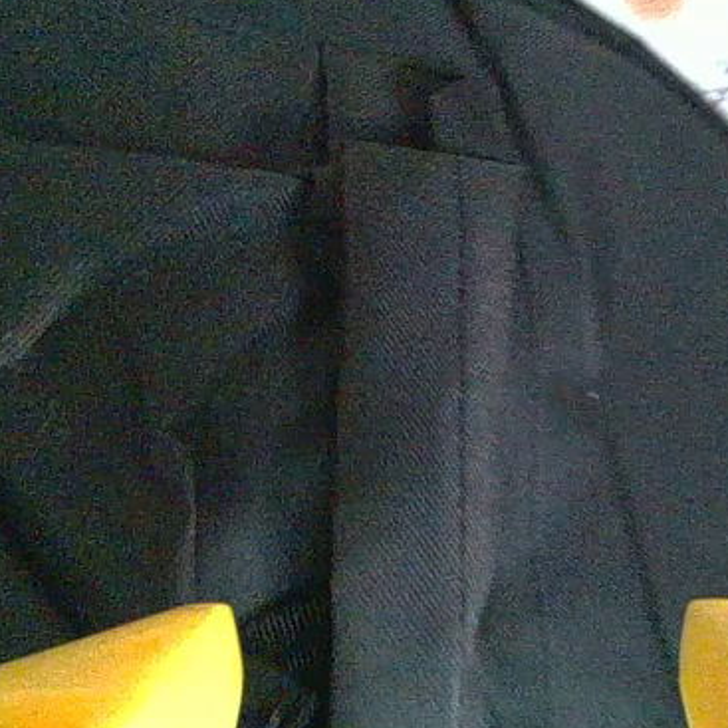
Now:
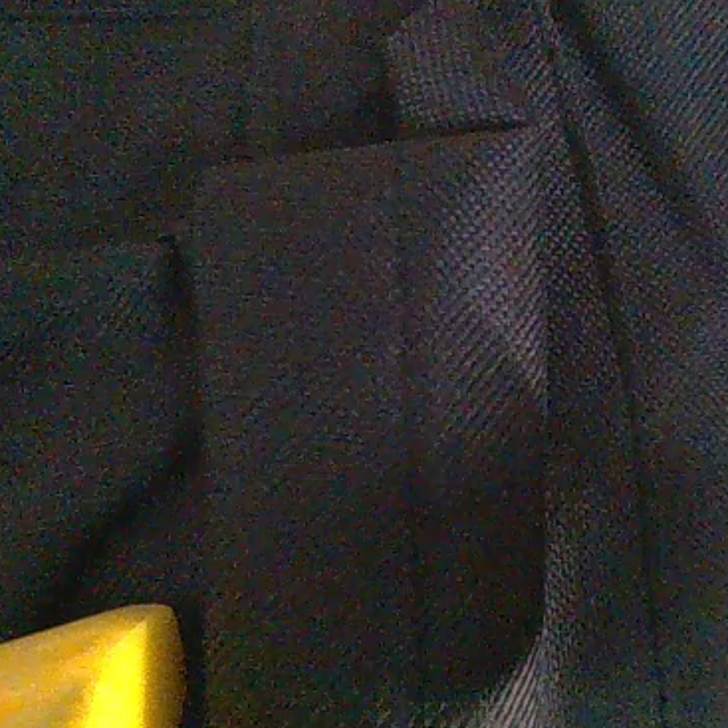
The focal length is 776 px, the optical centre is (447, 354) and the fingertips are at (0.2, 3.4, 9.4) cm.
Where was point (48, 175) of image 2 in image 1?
[181, 114]
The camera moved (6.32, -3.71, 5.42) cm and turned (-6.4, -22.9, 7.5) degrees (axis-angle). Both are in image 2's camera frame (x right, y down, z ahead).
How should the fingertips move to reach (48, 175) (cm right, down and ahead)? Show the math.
Same point in image 1: (181, 114)
Lens distortion: small
With the camera's turn undone = (181, 114) rotated by (6.4, 22.9, -7.5) degrees = (463, 49)
Shift in x = 463 - 48 = 415 px
Pixels from centre = 463 - 447 = 16 px
Depth = (focal length * move right - pixels from centre * move ahead) / shift = (776 * 6.32 - 16 * 5.42) / 415 = (4904.32 - 86.72) / 415 = 4817.6 / 415 = 11.6 cm
Right of the camera = (x - centre x) * depth / focal length = (48 - 447) * 11.6 / 776 = -6.0 cm
Down from the camera = (y - centre y) * depth / focal length = (175 - 354) * 11.6 / 776 = -2.7 cm
From the fingertips = (right, down, depth) - fingertips = (-6.0, -2.7, 11.6) - (0.2, 3.4, 9.4) = (-6.2, -6.1, 2.2) cm
Would closing now pinch that exact spot? no
